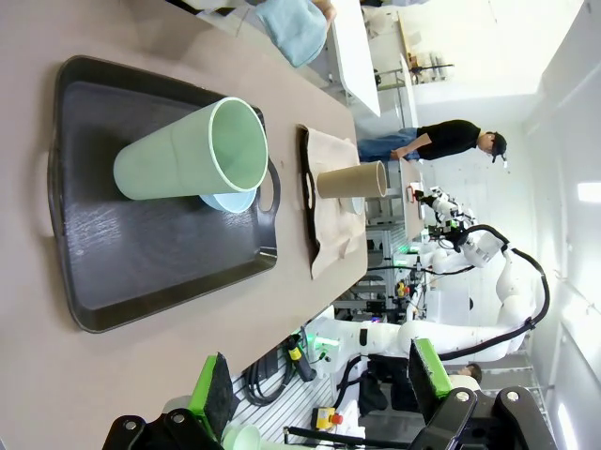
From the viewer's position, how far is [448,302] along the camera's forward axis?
274.4cm

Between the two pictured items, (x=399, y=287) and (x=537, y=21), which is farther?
(x=537, y=21)

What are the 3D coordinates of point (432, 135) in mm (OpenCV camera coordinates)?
(1032, -746, 2469)

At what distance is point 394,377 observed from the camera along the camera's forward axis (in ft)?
8.939

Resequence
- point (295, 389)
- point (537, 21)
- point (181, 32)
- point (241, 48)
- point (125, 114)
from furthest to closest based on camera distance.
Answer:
point (537, 21)
point (295, 389)
point (241, 48)
point (181, 32)
point (125, 114)

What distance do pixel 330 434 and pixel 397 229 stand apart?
221.3 centimetres

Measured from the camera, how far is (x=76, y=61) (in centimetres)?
26.5

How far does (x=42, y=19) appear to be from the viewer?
235mm

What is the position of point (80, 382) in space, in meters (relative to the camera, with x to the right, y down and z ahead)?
(-0.231, 0.159, 0.281)

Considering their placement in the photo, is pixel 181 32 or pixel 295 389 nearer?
pixel 181 32

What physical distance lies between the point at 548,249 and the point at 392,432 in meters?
2.959

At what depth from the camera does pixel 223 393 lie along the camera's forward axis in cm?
13.1

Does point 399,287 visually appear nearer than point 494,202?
Yes

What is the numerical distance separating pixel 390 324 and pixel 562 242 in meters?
3.406

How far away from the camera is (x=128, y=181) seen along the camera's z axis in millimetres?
329

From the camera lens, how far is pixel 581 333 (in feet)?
8.149

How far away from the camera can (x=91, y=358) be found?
29.9 cm

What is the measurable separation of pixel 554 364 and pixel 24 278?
15.232 ft

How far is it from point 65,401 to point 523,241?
4.947m

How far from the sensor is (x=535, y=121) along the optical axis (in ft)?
11.235

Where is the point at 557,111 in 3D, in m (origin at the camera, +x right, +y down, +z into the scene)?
(2.789, -1.301, 2.794)

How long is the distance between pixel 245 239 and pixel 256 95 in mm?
284

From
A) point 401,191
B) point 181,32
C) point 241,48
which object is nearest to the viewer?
point 181,32
